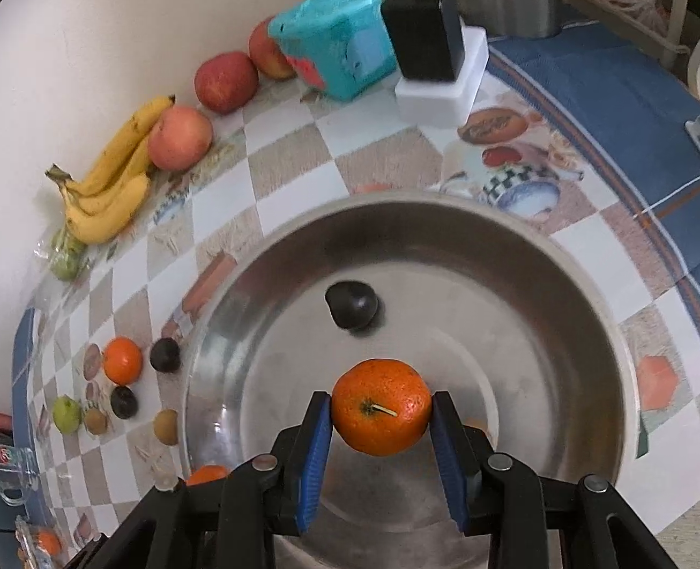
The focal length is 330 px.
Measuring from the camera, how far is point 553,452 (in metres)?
0.119

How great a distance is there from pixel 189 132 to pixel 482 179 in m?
0.270

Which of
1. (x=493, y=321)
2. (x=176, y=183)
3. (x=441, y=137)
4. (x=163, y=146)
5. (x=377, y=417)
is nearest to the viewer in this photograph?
(x=377, y=417)

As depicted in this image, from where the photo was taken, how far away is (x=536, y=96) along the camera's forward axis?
19.5cm

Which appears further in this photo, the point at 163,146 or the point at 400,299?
the point at 163,146

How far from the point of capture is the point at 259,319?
0.636 feet

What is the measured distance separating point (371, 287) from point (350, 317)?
0.065ft

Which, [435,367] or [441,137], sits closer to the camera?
[435,367]

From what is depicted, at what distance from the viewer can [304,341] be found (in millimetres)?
189

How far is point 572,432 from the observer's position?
11.6 cm

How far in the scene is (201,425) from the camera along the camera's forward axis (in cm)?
17.0

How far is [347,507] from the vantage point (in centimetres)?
14.7

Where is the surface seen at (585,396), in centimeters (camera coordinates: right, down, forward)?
(10.6, 4.9, 11.4)

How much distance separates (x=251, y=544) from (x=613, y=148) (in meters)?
0.273

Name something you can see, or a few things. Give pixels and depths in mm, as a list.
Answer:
- bowl (567, 281): 120 mm

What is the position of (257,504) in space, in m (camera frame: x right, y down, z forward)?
(-0.021, 0.047, 0.058)

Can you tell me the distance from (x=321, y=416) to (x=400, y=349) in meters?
0.079

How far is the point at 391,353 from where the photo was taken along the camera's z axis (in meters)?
0.170
